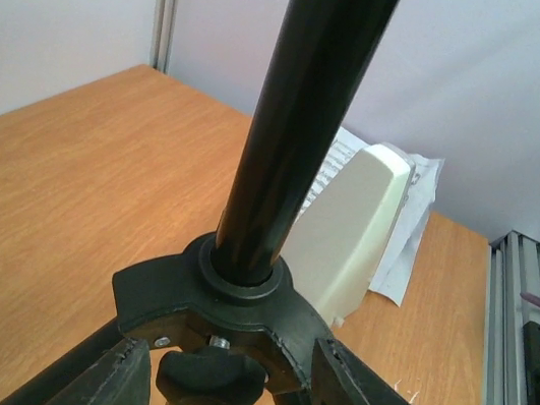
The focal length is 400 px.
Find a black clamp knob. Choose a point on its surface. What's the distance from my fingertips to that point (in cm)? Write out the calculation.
Where the fingertips would meet: at (231, 360), depth ≈ 9.5 cm
Black clamp knob: at (213, 385), depth ≈ 9.5 cm
Forward = object depth − fingertip depth = 9.5 − 9.5 = 0.0 cm
Right of the fingertips ≈ -0.4 cm
Down from the fingertips ≈ 0.6 cm
Straight-line distance = √(forward² + right² + down²) = √(0.0² + (-0.4)² + 0.6²) = 0.7 cm
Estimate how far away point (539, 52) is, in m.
0.525
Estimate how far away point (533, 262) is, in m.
0.609
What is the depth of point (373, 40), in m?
0.069
